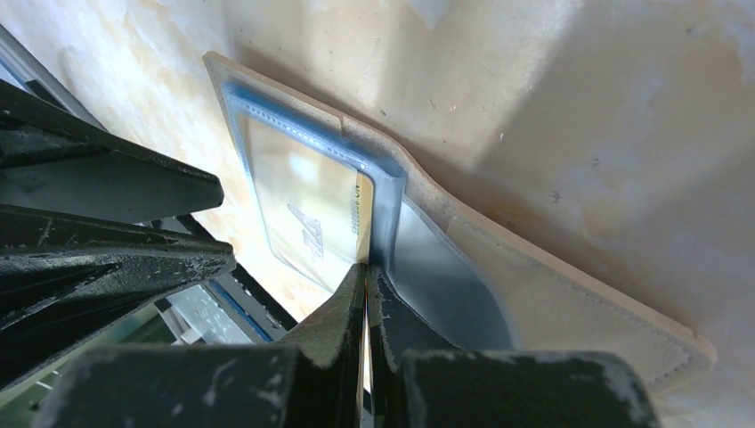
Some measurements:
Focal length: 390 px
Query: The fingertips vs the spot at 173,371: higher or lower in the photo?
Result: Higher.
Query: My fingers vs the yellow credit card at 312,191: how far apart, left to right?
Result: 0.018 meters to the left.
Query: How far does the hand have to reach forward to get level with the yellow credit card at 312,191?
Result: 0.009 meters.
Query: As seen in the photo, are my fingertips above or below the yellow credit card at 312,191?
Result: Below.
